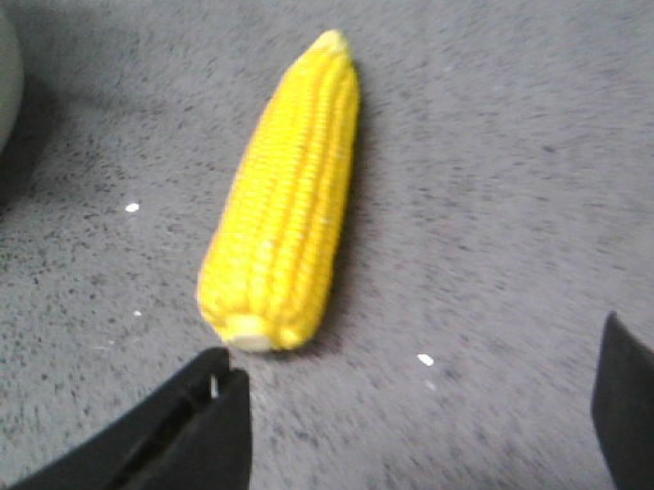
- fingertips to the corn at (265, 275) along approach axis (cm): 11.6
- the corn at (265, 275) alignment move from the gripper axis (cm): left by 5.7 / down by 3.4
